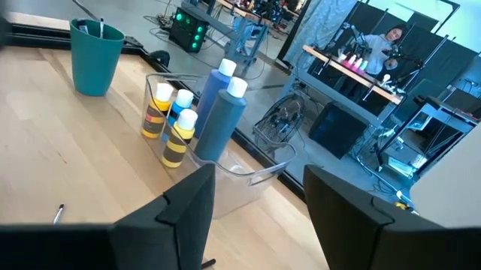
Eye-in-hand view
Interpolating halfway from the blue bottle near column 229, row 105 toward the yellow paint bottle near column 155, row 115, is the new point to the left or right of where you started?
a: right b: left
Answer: b
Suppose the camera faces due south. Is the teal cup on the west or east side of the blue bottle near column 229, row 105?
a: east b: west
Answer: a
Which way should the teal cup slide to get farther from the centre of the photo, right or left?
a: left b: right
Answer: a
